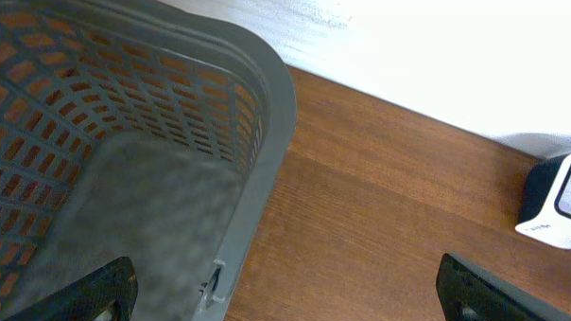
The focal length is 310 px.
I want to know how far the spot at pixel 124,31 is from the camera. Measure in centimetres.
24.7 cm
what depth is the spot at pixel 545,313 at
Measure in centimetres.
6.2 cm
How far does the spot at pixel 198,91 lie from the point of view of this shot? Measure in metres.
0.290 m
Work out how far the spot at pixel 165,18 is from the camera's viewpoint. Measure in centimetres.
22.7 cm
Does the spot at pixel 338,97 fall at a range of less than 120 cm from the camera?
yes
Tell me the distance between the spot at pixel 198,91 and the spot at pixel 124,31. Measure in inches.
2.9 in
